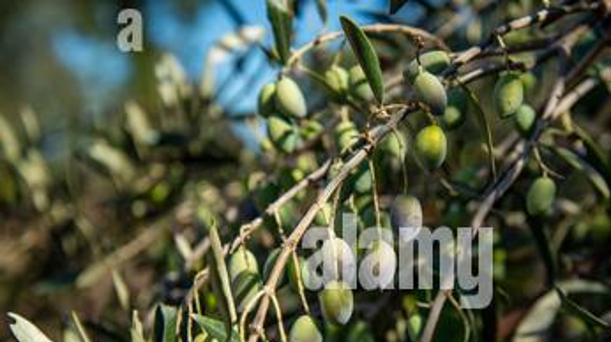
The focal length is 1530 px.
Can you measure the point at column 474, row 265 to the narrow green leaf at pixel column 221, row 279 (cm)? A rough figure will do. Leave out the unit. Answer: 18
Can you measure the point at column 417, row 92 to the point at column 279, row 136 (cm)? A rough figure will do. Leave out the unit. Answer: 14
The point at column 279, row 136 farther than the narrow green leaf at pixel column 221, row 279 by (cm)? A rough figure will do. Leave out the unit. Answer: 14
